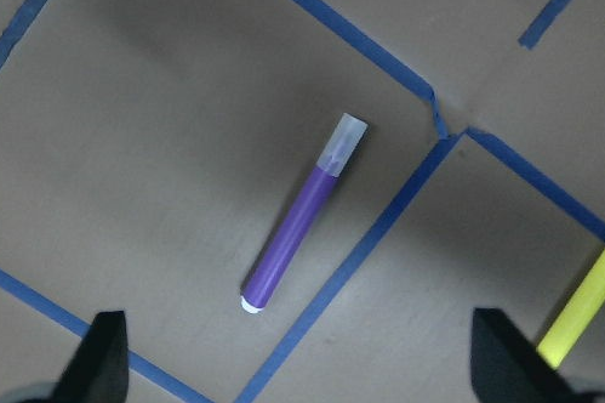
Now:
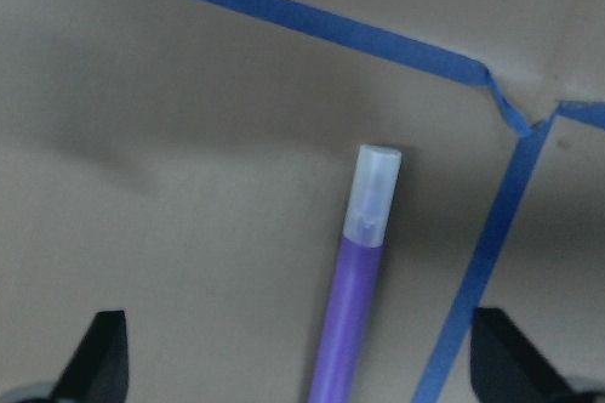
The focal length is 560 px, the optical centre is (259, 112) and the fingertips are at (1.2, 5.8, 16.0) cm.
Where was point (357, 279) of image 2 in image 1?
[317, 193]
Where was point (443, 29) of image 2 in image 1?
[416, 59]
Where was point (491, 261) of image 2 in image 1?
[397, 214]
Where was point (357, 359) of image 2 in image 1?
[299, 246]
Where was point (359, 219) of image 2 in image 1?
[330, 156]
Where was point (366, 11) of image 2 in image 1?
[375, 32]
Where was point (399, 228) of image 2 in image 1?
[350, 172]
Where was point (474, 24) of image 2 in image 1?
[434, 62]
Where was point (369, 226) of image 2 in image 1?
[335, 162]
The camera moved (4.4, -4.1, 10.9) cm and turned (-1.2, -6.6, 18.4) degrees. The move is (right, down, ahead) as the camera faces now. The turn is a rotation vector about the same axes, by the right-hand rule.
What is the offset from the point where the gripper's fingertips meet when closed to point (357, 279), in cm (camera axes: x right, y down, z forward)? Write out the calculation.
In image 1: (317, 193)
Lens distortion: small
With the camera's turn undone = (317, 193) rotated by (1.2, 6.6, -18.4) degrees = (403, 150)
Shift in y = 150 − 279 = -129 px
Pixels from centre = 150 − 112 = 38 px
Depth = (focal length × move down − pixels from centre × move ahead) ÷ shift = (560 × (-4.1) − 38 × 10.9) ÷ (-129) = (-2296 − 414.2) ÷ (-129) = -2710.2 ÷ (-129) = 21.0 cm
Right of the camera = (x − centre x) × depth ÷ focal length = (357 − 259) × 21.0 ÷ 560 = 3.7 cm
Down from the camera = (y − centre y) × depth ÷ focal length = (279 − 112) × 21.0 ÷ 560 = 6.3 cm
Offset = (right, down, depth) − fingertips = (3.7, 6.3, 21.0) − (1.2, 5.8, 16.0) = (2.5, 0.5, 5.0) cm
Would the fingertips close on that exact spot? no
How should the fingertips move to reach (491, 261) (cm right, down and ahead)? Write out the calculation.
In image 1: (397, 214)
Lens distortion: small
With the camera's turn undone = (397, 214) rotated by (1.2, 6.6, -18.4) degrees = (491, 145)
Shift in y = 145 − 261 = -116 px
Pixels from centre = 145 − 112 = 33 px
Depth = (focal length × move down − pixels from centre × move ahead) ÷ shift = (560 × (-4.1) − 33 × 10.9) ÷ (-116) = (-2296 − 359.7) ÷ (-116) = -2655.7 ÷ (-116) = 22.9 cm
Right of the camera = (x − centre x) × depth ÷ focal length = (491 − 259) × 22.9 ÷ 560 = 9.5 cm
Down from the camera = (y − centre y) × depth ÷ focal length = (261 − 112) × 22.9 ÷ 560 = 6.1 cm
Offset = (right, down, depth) − fingertips = (9.5, 6.1, 22.9) − (1.2, 5.8, 16.0) = (8.3, 0.3, 6.9) cm
Would the fingertips close on that exact spot? no
